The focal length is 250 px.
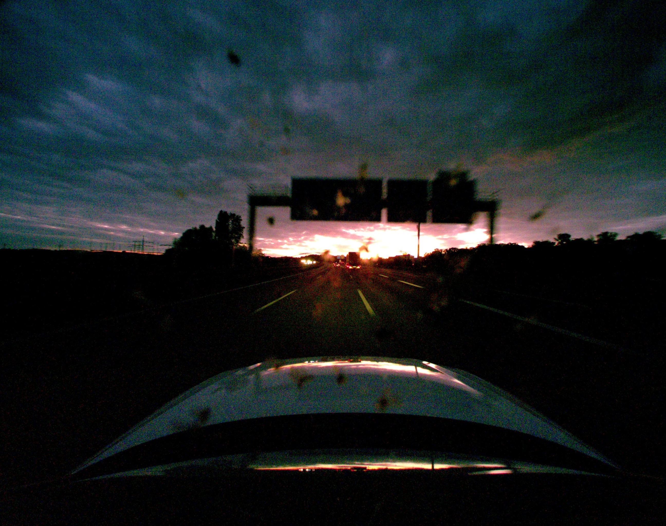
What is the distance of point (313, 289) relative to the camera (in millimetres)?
15095

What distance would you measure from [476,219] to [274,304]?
70.7 feet

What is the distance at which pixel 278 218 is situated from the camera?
24.6m

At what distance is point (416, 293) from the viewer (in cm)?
1215

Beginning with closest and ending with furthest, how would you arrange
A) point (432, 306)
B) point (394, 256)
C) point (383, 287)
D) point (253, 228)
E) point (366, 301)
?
point (432, 306), point (366, 301), point (383, 287), point (253, 228), point (394, 256)

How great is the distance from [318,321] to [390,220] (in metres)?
19.3

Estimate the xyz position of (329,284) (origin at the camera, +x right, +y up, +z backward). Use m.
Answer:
(-0.63, -1.68, -18.65)

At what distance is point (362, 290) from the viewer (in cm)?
1402

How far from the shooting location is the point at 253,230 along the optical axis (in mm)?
25730

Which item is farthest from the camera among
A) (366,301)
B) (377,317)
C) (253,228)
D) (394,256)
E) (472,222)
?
(394,256)

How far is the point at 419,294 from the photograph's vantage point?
11935mm

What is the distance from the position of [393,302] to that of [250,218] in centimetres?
2019

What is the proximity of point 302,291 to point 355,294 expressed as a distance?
3.33 meters

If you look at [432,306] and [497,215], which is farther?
[497,215]

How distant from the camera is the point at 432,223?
26.1 meters

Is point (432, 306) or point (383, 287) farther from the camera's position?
point (383, 287)

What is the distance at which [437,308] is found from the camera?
321 inches

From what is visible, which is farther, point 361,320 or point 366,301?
point 366,301

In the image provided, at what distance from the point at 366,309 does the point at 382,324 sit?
1989 millimetres

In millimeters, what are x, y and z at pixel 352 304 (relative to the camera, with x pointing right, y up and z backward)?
(538, -1575, -9158)

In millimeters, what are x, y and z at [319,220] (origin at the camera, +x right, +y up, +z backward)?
(-1815, 3970, -24630)

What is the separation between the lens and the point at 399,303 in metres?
9.25

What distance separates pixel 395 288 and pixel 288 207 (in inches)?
573
